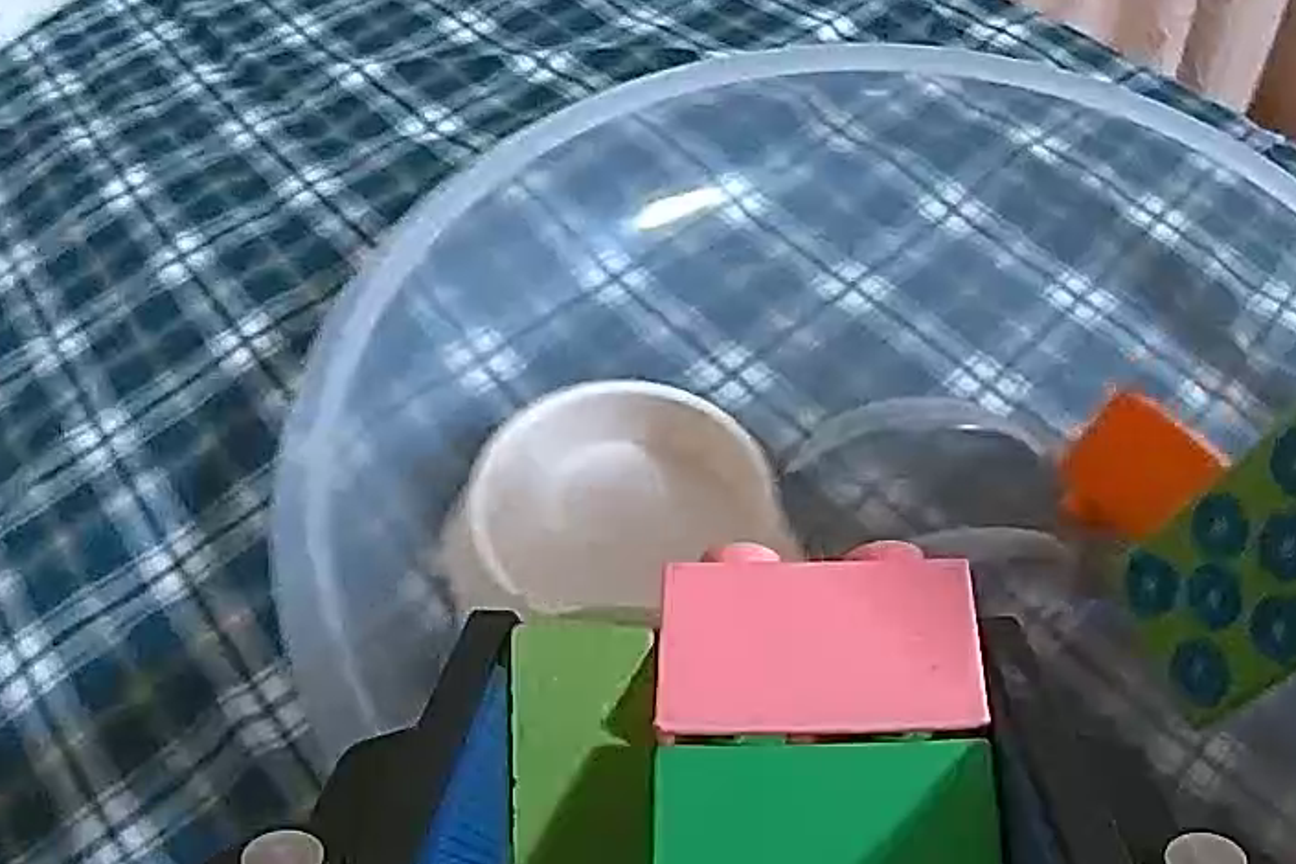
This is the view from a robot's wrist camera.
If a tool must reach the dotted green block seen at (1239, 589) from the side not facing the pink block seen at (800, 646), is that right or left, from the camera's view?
Right
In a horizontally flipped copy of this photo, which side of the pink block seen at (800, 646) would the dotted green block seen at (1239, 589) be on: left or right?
Left
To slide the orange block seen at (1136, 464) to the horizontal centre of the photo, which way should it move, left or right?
Left
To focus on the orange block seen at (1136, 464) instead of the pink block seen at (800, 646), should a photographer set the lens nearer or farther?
Farther
